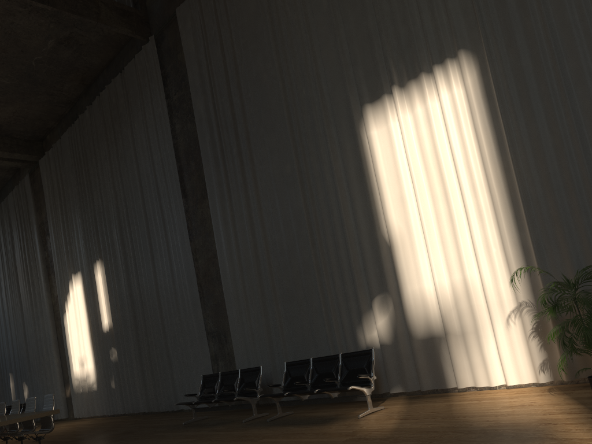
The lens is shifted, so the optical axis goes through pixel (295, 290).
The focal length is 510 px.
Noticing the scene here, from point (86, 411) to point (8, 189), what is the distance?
10.1 meters

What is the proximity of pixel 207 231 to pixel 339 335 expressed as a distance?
424 centimetres

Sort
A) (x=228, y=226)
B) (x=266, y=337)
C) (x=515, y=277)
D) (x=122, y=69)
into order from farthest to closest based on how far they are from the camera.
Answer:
(x=122, y=69) → (x=228, y=226) → (x=266, y=337) → (x=515, y=277)

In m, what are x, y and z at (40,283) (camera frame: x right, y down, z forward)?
(-8.86, -0.25, 17.60)

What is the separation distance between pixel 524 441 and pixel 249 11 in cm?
880

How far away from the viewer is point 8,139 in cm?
1645

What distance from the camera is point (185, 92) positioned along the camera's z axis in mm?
11274

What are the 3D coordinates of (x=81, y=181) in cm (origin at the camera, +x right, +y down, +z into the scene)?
(-627, -319, 1482)

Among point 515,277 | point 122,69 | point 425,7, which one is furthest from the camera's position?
point 122,69

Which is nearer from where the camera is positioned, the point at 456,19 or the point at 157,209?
the point at 456,19

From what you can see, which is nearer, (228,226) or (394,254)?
(394,254)

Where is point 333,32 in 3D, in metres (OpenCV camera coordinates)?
(0.60, -4.11, 8.10)

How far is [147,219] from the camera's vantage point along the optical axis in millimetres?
12425

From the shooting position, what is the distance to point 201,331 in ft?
36.5

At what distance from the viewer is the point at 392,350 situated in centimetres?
768

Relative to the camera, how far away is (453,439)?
4.52 metres

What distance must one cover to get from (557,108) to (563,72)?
1.32ft

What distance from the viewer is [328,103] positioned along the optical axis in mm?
8326

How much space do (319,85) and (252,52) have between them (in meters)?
1.93

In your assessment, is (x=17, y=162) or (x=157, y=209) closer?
(x=157, y=209)

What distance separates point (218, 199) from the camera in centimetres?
1036

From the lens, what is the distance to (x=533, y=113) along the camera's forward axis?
6050mm

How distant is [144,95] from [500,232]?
369 inches
